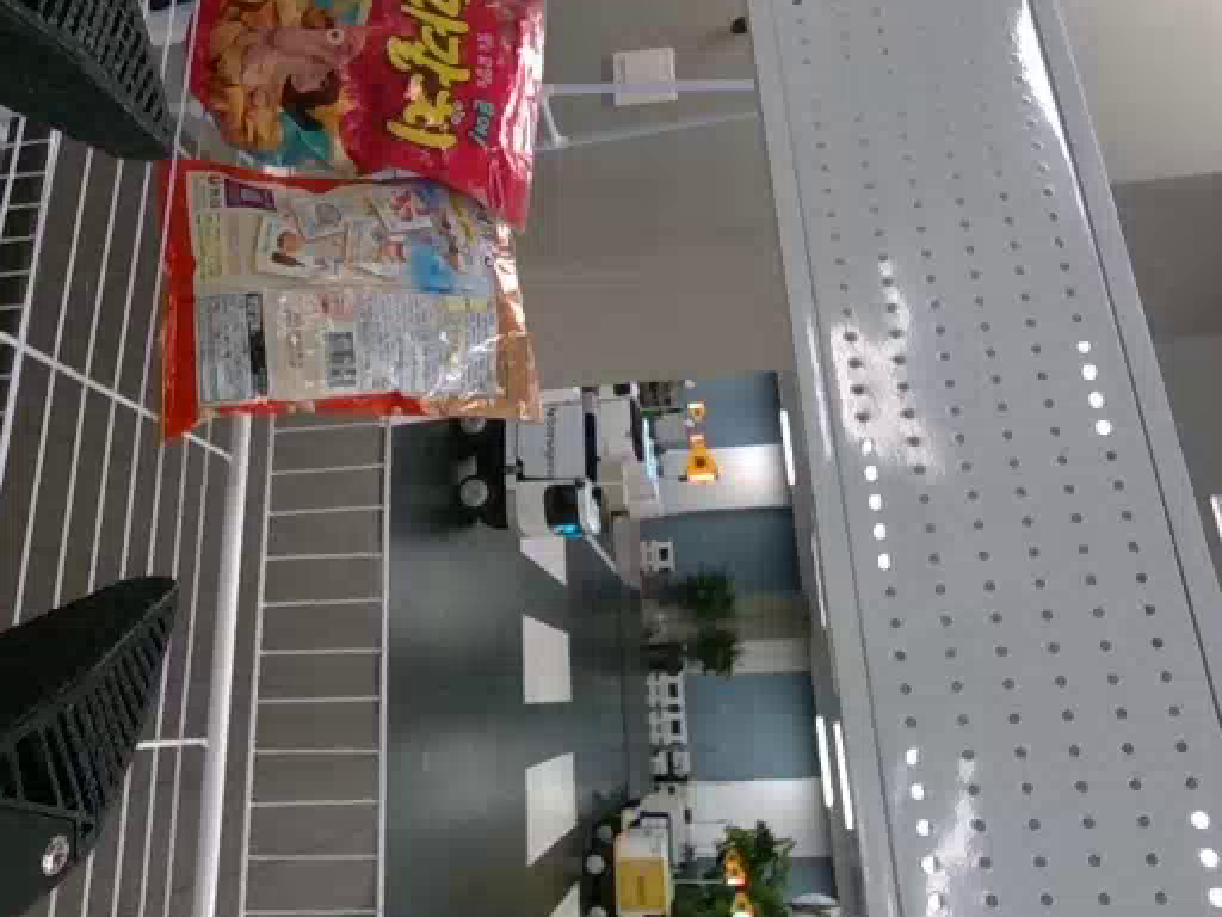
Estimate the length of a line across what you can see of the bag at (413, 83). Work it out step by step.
Real size: about 21.4 cm
Endpoints: (197, 38), (536, 109)
Size in pixels = sqrt((536 - 197)^2 + (109 - 38)^2) = 346 px
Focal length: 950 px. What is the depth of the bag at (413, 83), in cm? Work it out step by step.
Distance from the camera = focal length * real size / size in pixels = 950 * 21.4 / 346 = 58.8 cm
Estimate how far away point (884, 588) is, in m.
0.49
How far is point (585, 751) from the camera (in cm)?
746.0
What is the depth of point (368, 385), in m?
0.52
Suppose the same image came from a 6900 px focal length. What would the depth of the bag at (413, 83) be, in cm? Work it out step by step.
Distance from the camera = focal length * real size / size in pixels = 6900 * 21.4 / 346 = 426.8 cm
